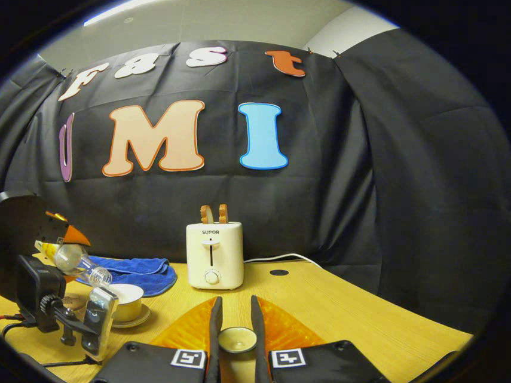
Input: The white toaster @ (213, 239): how wide in cm?
Output: 13.4 cm.
Input: Estimate how far from the lens the white toaster @ (213, 239) is. In cm, please.
Output: 42.0 cm.
